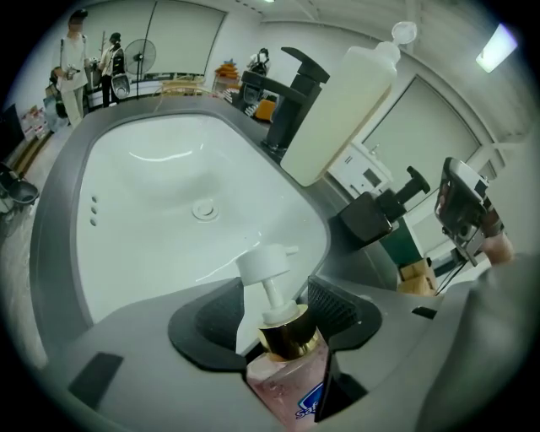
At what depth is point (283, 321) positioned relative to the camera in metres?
0.08

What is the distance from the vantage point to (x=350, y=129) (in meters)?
0.13

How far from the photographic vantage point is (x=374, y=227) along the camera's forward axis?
0.17 m

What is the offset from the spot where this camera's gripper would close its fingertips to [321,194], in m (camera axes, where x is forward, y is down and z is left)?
(0.121, -0.095, -0.081)

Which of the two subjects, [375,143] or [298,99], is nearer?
[298,99]

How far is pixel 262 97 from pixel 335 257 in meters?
3.26

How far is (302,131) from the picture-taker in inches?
6.62

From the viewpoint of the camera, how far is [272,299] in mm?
96

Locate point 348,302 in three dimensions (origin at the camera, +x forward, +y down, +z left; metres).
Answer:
(0.062, 0.052, -0.045)

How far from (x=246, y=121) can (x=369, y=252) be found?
44.6 cm

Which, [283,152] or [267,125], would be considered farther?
[267,125]

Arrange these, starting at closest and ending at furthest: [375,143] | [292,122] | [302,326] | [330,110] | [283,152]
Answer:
[302,326] < [330,110] < [292,122] < [283,152] < [375,143]

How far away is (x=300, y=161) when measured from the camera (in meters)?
0.20

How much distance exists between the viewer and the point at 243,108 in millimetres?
2263

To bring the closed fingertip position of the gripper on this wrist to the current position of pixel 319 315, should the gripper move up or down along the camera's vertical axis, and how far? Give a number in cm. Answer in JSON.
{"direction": "down", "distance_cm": 3.1}

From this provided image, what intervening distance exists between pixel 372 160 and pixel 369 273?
2.12m

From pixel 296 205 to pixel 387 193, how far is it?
0.491ft

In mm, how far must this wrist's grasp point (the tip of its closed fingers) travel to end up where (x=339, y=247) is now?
122

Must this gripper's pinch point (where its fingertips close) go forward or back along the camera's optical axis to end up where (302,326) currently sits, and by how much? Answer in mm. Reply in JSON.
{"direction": "back", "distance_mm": 27}

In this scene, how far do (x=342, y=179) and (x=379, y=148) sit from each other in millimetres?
986

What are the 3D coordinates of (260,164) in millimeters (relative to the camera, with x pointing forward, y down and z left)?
(231, -98, 25)

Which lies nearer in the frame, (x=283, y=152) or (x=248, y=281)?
(x=248, y=281)

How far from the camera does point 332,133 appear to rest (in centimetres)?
14.5

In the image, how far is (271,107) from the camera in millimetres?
2119

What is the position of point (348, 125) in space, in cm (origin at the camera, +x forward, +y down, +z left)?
(12.8, -11.6, -9.6)

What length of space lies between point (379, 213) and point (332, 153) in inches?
4.54

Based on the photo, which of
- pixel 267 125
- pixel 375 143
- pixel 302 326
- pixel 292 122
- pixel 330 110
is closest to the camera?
pixel 302 326
